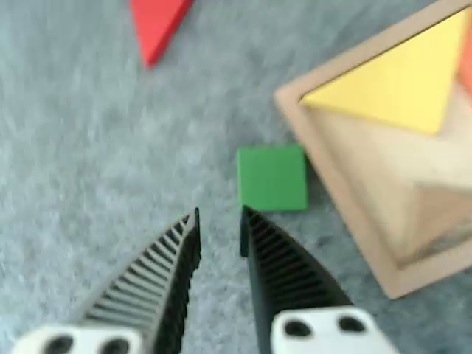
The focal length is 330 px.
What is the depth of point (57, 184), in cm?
20.0
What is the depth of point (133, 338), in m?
0.070
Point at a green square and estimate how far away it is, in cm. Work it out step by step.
Position in the image: (272, 178)
Edge pixels: (238, 180), (307, 176)
Apparent size = √((307 − 238)² + (180 − 176)²) = 69 px
Actual size ≈ 3.5 cm
Distance from the camera = focal length × actual size / apparent size = 330 × 3.5 / 69 = 16.7 cm
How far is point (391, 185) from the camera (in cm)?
16.2
